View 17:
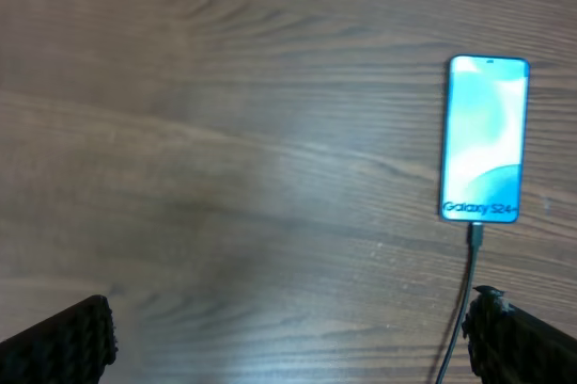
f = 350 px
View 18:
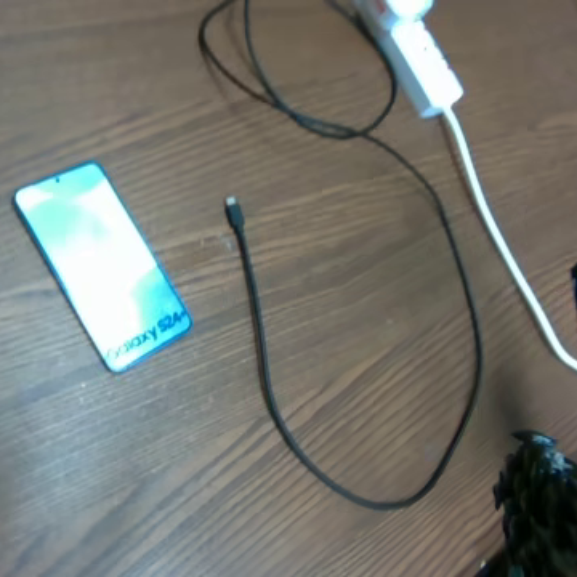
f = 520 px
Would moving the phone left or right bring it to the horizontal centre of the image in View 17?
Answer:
left
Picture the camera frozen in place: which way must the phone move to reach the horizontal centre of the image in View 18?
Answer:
right
